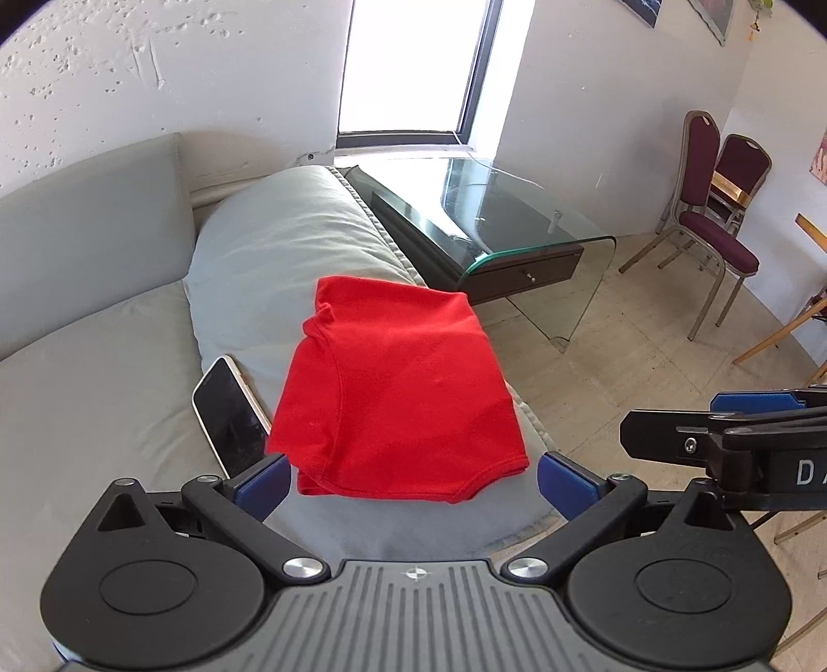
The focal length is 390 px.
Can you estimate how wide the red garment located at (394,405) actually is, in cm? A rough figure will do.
21 cm
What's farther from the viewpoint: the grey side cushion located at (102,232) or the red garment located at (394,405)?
the grey side cushion
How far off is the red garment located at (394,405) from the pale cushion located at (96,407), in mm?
408 mm
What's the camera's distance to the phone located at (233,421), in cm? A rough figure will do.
38 cm
